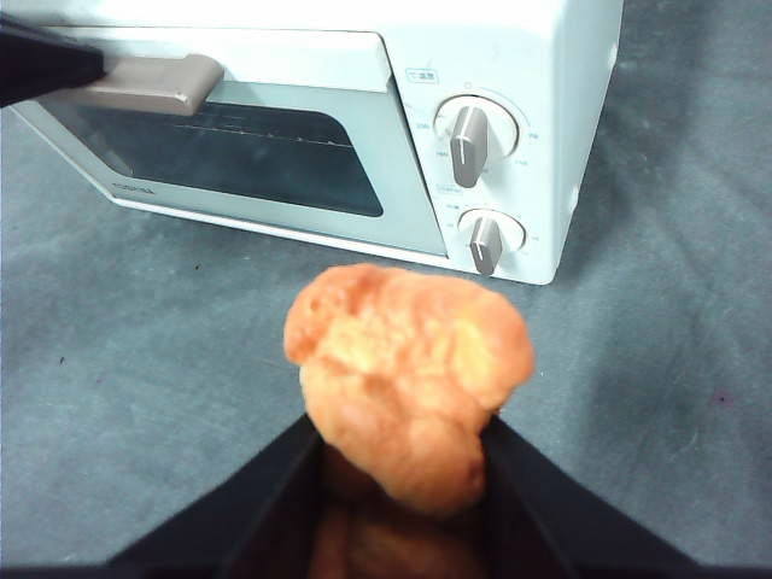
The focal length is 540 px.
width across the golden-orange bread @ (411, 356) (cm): 4.3
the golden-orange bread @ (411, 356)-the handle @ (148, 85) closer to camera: golden-orange bread
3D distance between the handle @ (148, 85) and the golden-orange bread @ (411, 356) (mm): 209
